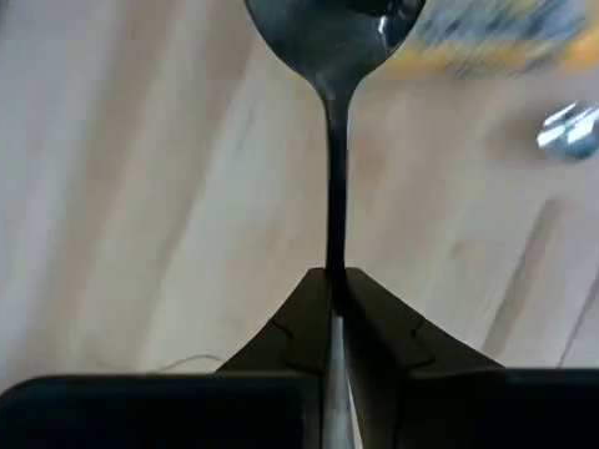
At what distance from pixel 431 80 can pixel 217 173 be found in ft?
0.407

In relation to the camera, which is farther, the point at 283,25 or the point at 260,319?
the point at 260,319

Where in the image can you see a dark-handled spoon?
[336,149]

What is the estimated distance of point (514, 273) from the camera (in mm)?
220

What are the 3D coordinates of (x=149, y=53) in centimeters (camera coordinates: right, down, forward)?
(-8.0, -9.2, 21.6)

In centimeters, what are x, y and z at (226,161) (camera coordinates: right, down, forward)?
(-3.9, -3.4, 22.0)

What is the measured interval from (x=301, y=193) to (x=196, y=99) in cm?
7.6

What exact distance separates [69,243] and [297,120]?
144 millimetres

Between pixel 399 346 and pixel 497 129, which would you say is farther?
pixel 497 129

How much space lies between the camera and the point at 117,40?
21.6 centimetres

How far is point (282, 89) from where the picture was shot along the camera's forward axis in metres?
0.216

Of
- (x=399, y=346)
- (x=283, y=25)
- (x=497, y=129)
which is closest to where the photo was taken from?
(x=399, y=346)

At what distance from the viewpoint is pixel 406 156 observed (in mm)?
217

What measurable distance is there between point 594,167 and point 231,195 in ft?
0.643

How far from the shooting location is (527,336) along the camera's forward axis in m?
0.223

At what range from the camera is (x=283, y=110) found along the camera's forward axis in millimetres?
216

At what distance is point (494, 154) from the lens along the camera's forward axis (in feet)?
0.706

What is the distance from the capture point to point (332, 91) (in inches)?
3.69
